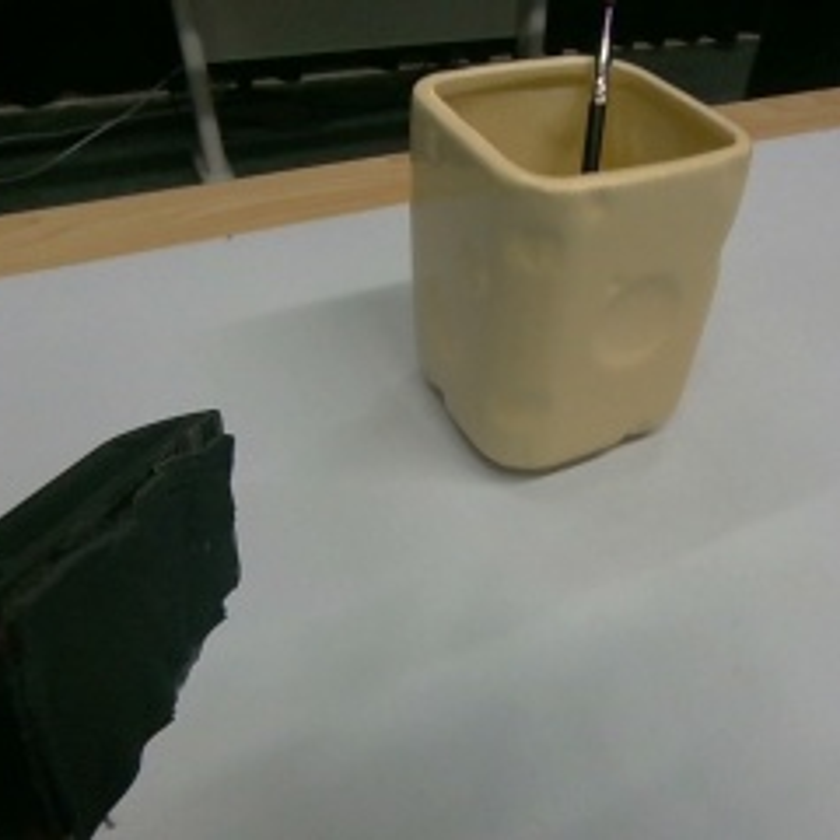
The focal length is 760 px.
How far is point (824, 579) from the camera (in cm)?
24.5
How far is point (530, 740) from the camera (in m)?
0.199
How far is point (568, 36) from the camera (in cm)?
227.2
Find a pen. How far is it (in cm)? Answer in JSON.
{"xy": [607, 47], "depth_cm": 25.4}
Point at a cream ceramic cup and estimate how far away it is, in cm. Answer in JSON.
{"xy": [565, 257], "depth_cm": 20.0}
